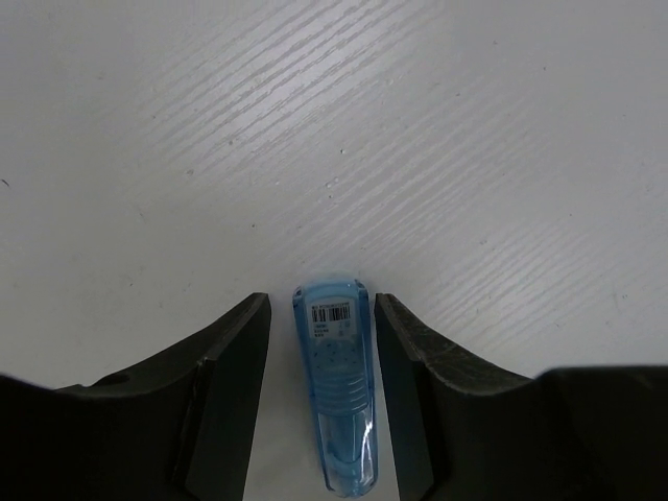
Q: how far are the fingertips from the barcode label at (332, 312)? 1.0 cm
